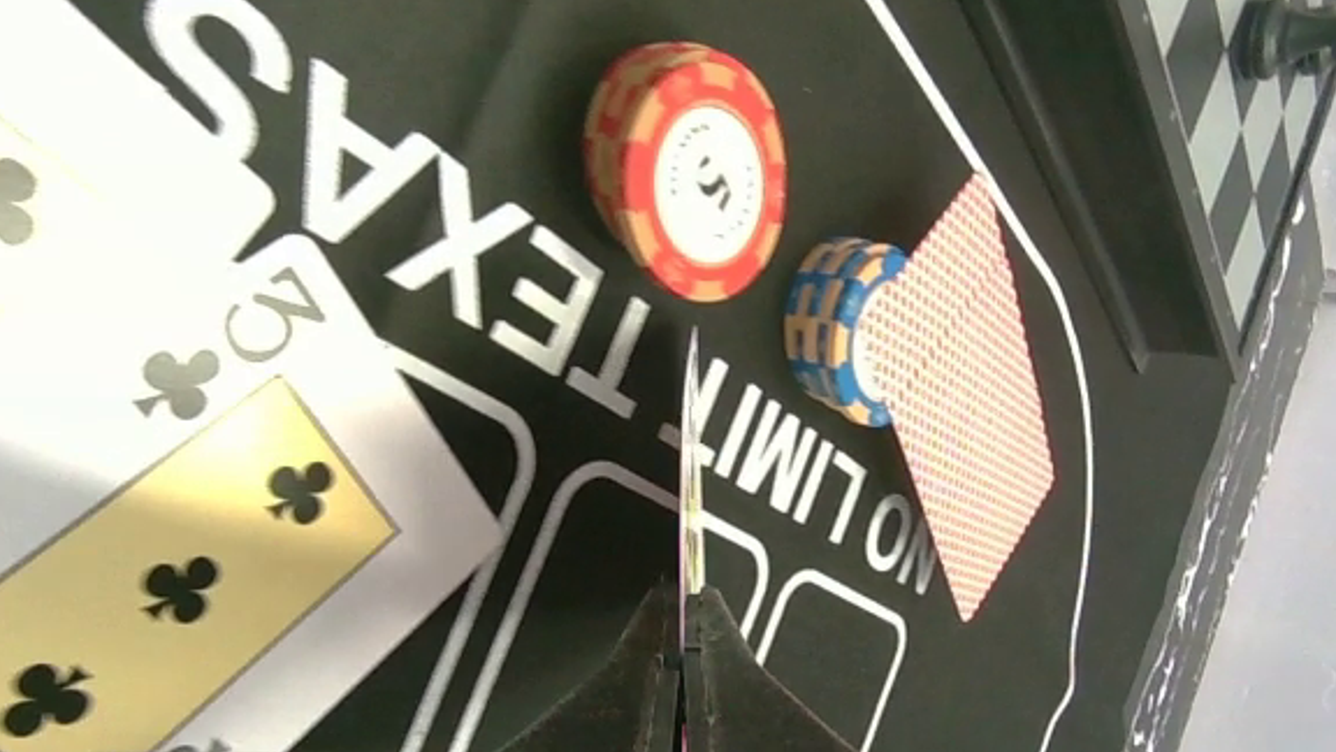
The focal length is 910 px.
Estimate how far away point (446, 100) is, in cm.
14.1
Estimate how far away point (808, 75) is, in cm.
19.9
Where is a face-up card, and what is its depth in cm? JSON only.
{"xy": [28, 52], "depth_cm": 10.4}
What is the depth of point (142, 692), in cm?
12.6
